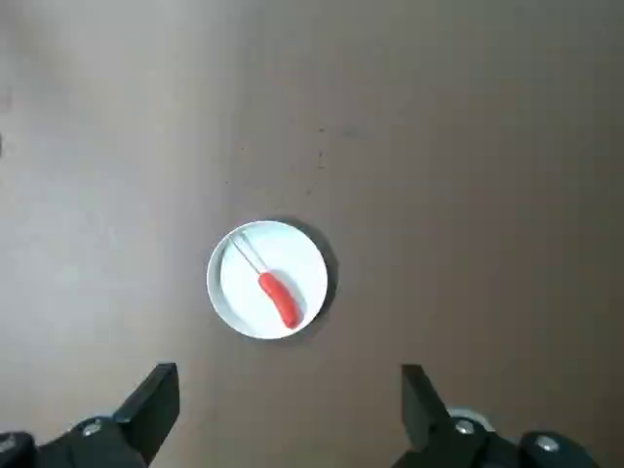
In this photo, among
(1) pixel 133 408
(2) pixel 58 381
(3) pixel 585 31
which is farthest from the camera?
(2) pixel 58 381

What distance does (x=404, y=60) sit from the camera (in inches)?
21.73

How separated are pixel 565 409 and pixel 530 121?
0.463m

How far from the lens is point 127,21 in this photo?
0.552 metres

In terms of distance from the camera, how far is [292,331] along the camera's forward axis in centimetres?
59.1

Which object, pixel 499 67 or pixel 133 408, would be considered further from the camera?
pixel 499 67

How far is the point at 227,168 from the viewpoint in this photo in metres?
0.574

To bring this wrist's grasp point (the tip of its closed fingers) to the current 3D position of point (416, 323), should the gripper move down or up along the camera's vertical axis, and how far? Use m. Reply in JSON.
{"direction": "down", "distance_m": 0.084}

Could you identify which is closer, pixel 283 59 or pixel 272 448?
pixel 283 59

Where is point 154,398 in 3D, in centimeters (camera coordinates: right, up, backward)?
(-5.0, -5.1, -11.8)

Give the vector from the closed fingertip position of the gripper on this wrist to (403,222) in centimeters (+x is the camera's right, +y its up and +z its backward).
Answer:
(14.6, 7.4, -42.3)

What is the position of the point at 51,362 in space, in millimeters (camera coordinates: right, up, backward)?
(-428, -207, -612)

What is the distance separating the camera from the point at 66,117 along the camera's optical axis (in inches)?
22.39

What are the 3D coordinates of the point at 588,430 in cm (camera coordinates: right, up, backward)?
(44.7, -31.7, -61.0)

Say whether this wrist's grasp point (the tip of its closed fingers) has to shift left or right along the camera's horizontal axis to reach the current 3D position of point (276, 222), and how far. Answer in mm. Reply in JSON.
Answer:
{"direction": "left", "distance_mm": 47}

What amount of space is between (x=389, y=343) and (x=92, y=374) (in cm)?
48.7

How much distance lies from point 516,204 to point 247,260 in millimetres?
421

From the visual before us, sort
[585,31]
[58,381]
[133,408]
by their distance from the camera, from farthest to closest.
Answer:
[58,381] → [585,31] → [133,408]

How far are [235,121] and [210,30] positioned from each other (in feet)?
0.445

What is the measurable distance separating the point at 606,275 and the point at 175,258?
0.671m

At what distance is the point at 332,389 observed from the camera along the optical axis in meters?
0.610

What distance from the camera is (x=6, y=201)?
584 millimetres

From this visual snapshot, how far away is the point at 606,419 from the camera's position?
608mm

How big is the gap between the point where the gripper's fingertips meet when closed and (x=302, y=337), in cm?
45.9

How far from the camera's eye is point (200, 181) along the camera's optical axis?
1.891ft

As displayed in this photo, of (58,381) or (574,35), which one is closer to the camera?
(574,35)

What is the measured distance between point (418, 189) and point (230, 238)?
0.973 ft
